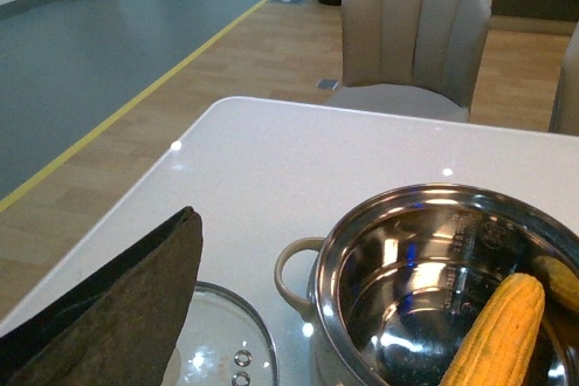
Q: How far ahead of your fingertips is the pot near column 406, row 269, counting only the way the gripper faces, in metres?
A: 0.248 m.
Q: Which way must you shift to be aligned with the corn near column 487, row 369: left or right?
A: Right.
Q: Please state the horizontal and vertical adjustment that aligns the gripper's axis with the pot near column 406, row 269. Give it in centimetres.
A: Right by 4.6 cm; down by 27.5 cm.
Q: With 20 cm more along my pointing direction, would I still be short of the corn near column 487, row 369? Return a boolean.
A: False
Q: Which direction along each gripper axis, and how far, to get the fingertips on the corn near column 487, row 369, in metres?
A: Right by 0.082 m; down by 0.223 m; forward by 0.110 m.
